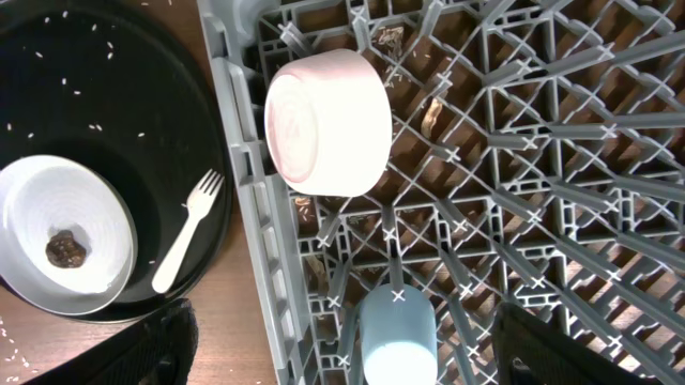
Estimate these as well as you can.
### Compute the depth of the surface at (x=189, y=46) in camera coordinates. Round it.
36 centimeters from the camera.

### hey which is further back, the surface at (x=554, y=345) or the surface at (x=140, y=199)
The more distant is the surface at (x=140, y=199).

### How far would I have to move to get from the surface at (x=140, y=202) to the surface at (x=189, y=46) in a straight line? Round it.
Somewhere around 18 centimeters.

### Judging from the image, how far is the surface at (x=140, y=199) from the surface at (x=172, y=165)? Round it.
approx 6 centimeters

### Distance of the surface at (x=584, y=183) from the lens? Round it.
It's about 32 centimeters away.

### please estimate depth for the surface at (x=27, y=174)
Round it.
39 centimeters, roughly.

